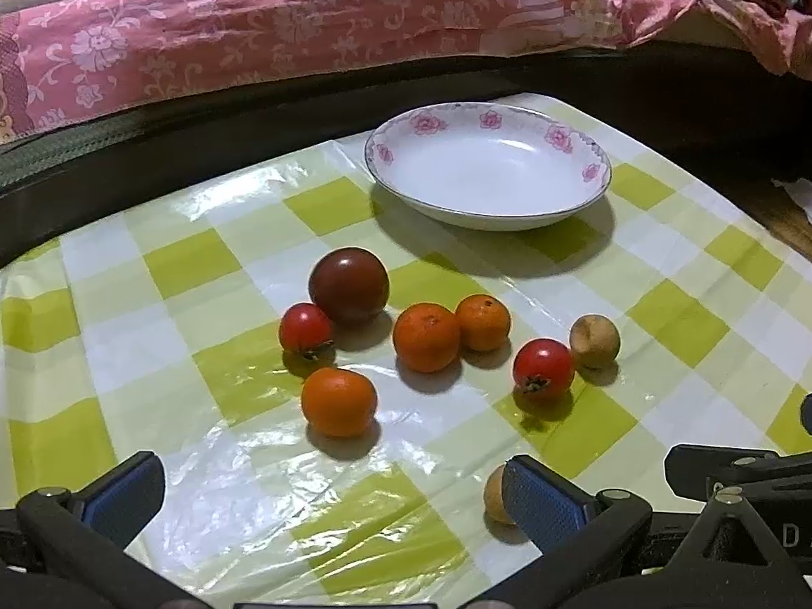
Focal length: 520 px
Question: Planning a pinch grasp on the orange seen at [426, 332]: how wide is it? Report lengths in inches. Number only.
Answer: 1.3

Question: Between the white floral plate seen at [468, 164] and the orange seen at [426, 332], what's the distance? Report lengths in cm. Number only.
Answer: 20.5

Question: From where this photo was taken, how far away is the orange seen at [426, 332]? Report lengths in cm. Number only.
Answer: 24.5

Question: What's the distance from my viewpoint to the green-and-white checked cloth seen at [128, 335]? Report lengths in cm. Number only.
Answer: 29.2

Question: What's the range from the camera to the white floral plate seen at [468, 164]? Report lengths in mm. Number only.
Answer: 388

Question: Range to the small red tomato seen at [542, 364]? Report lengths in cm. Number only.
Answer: 22.6

